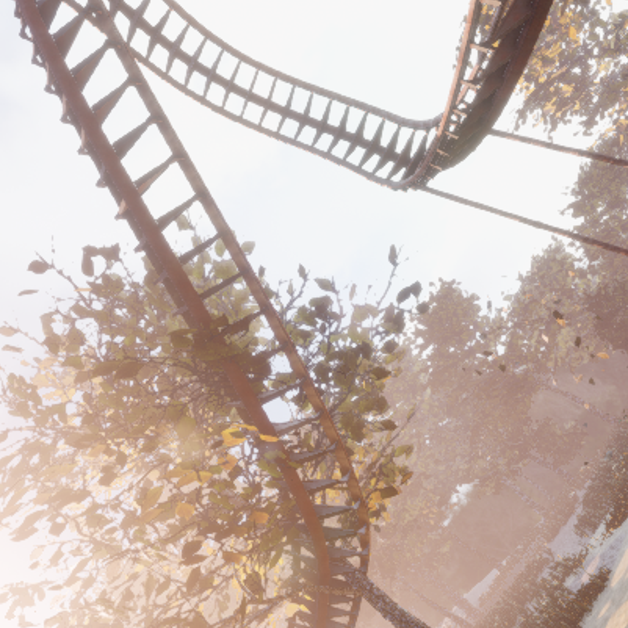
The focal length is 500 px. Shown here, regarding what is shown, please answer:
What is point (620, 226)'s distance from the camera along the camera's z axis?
65.0 metres

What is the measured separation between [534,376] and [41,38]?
5886cm

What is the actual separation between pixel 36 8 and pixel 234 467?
36.1 ft

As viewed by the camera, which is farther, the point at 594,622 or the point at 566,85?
the point at 566,85

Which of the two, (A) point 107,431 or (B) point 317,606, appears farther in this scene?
(B) point 317,606

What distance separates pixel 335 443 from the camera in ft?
38.6

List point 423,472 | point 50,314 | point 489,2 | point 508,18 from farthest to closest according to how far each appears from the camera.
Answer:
point 423,472
point 50,314
point 508,18
point 489,2

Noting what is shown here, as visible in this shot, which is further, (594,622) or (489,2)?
(594,622)

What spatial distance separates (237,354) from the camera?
428 inches

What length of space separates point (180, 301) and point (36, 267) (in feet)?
16.6

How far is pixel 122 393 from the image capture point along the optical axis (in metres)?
11.8

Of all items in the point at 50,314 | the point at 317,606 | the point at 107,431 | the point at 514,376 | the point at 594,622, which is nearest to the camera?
the point at 107,431

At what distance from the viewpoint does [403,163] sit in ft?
66.0

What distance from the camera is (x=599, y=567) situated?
996 inches

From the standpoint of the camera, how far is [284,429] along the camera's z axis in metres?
11.4

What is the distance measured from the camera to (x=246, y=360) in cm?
1090

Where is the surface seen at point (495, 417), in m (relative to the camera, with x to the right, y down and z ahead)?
(22.84, 13.69, 65.72)

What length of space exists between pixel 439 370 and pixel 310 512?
187 feet

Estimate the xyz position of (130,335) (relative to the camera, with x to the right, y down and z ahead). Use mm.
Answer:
(-4562, 582, 11994)

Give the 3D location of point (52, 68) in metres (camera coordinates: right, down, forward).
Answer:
(-5.55, -5.07, 10.81)

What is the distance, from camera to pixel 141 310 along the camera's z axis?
16.8 metres

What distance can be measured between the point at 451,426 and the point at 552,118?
41631mm

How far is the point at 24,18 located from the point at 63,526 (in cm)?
1110
